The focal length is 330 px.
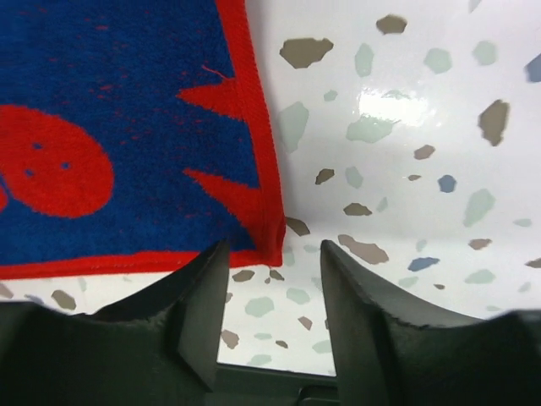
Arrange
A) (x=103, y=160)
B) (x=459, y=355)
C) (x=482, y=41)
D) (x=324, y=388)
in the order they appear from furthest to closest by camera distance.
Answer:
(x=324, y=388) > (x=103, y=160) > (x=482, y=41) > (x=459, y=355)

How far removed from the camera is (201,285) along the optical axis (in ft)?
0.32

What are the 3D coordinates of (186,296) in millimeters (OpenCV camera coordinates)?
(-23, 22, 84)

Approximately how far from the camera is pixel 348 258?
0.385 ft

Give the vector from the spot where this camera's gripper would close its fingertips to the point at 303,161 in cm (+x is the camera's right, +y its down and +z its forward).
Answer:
(1.3, -3.9, 0.0)

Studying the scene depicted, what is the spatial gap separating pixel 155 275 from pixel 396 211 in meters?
0.14

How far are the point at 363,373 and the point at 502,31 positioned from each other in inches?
4.88

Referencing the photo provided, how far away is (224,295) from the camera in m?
0.14

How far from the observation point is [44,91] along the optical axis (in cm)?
13.2

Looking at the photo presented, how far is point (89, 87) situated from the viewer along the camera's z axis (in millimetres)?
130

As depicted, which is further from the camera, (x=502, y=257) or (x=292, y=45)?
(x=502, y=257)

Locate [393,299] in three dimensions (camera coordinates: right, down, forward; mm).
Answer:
(28, 22, 81)

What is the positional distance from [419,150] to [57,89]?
151 mm

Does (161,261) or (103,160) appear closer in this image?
(103,160)

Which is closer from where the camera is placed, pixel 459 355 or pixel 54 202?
pixel 459 355

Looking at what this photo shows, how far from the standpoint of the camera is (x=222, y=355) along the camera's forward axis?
0.782 ft

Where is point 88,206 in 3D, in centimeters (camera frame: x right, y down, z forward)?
(-9.3, -0.1, 16.2)

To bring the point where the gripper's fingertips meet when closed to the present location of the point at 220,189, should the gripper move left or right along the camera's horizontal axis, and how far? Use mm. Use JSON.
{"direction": "left", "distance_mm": 25}

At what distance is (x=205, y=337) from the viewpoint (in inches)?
4.03

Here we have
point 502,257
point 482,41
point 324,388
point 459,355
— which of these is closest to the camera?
point 459,355

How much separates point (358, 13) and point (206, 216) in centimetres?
10.5

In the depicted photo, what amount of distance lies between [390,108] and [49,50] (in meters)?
0.13

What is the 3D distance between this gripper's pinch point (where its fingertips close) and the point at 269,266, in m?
0.04

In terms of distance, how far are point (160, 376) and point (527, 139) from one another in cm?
16.0

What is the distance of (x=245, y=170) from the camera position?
5.76 inches

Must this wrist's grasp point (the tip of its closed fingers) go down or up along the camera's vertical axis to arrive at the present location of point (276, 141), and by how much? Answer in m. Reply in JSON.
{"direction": "up", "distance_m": 0.047}

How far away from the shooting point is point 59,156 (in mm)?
148
